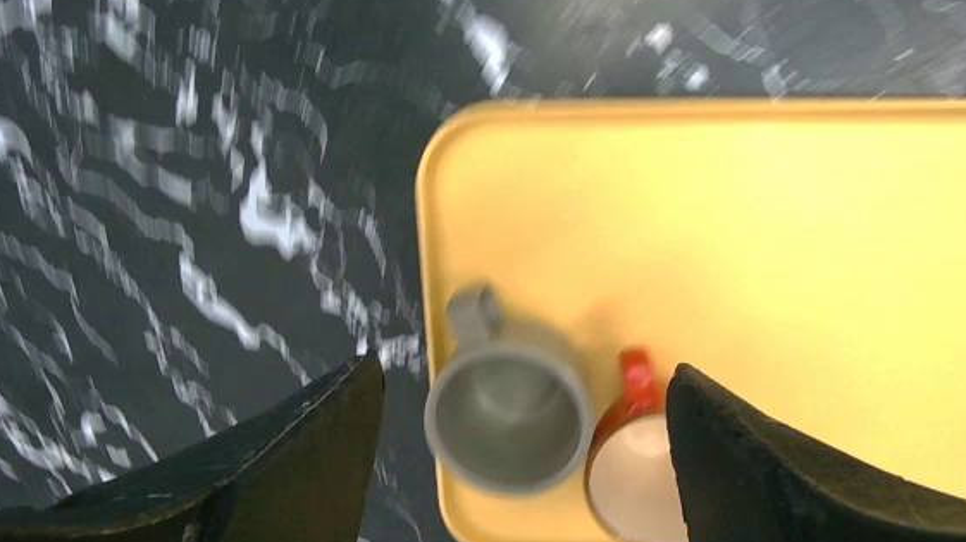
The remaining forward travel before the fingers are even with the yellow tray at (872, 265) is 110 millimetres.
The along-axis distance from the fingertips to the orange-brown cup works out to 26 millimetres.
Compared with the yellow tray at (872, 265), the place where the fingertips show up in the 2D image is lower.
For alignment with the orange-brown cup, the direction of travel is right.
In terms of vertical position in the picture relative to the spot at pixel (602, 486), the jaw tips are further up.
